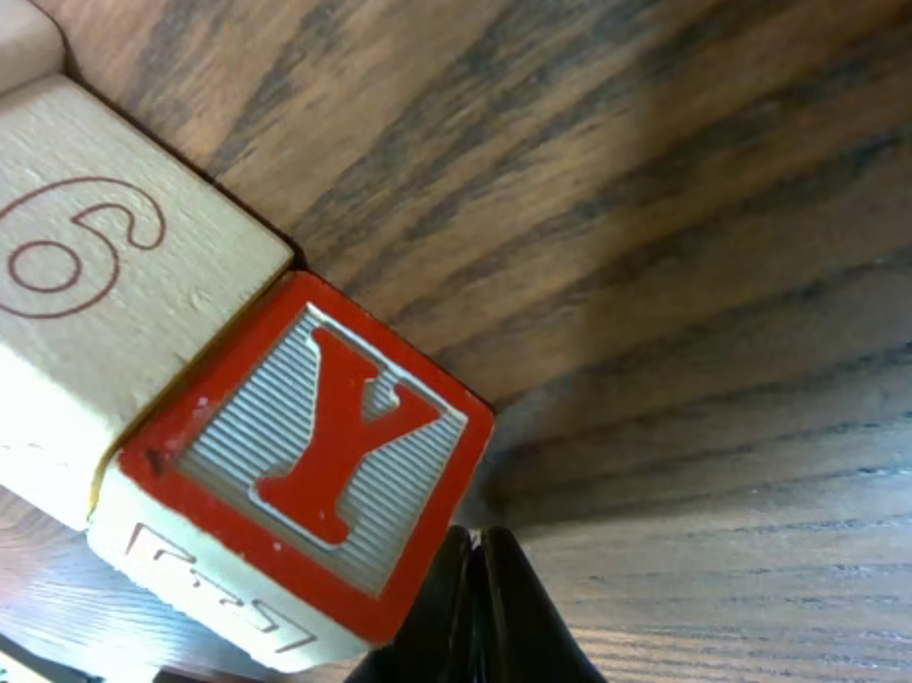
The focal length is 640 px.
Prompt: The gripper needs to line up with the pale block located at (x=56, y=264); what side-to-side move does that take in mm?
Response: 36 mm to the left

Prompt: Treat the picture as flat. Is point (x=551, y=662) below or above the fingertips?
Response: Below

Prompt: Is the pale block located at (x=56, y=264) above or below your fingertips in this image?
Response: Above

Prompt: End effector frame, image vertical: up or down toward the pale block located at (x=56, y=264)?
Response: Up

